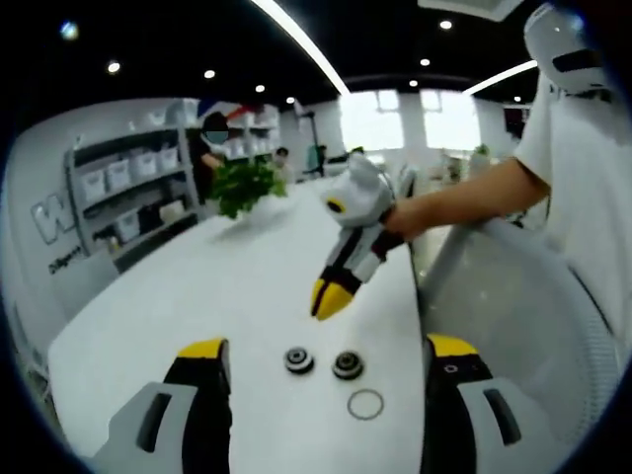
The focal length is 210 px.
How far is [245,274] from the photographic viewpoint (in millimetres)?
539

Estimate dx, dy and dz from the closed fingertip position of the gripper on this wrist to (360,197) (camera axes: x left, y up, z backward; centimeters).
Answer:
(-4.1, 11.1, -11.6)

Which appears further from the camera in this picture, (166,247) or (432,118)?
(432,118)

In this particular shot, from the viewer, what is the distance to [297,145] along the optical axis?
494.2 cm

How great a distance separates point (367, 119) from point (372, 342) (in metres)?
5.399

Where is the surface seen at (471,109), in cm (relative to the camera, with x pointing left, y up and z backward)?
(-378.2, 339.0, -348.6)

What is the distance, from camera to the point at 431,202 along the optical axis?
0.269 meters

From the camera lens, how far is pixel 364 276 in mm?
234

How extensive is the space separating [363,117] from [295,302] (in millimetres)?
5350

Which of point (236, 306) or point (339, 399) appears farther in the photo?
point (236, 306)

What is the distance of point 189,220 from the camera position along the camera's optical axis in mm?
2524

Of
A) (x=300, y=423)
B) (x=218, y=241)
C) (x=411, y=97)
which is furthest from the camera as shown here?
(x=411, y=97)

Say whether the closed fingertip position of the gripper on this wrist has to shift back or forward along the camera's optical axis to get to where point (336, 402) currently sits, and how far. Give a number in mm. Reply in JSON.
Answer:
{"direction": "forward", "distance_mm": 95}

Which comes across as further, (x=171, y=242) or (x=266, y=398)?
(x=171, y=242)

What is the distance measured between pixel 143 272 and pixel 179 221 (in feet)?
6.965

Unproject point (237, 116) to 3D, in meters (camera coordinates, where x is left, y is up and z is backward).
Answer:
(1.525, 2.303, -3.092)

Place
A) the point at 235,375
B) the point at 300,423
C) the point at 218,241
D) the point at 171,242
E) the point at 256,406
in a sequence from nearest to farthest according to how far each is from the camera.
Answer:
the point at 300,423 → the point at 256,406 → the point at 235,375 → the point at 218,241 → the point at 171,242

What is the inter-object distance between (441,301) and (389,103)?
17.880ft

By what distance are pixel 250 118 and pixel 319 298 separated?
3881mm

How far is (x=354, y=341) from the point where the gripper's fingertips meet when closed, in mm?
213

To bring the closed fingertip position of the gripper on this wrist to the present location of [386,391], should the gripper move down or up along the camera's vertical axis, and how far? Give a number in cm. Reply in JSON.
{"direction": "down", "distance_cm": 13.1}

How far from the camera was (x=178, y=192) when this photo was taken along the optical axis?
243.2 cm

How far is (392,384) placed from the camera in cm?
21.9

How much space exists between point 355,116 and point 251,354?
551.2 cm

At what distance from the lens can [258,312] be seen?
395 millimetres

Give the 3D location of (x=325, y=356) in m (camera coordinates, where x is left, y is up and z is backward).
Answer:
(-0.005, -0.169, -0.281)

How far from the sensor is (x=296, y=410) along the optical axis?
20.5cm
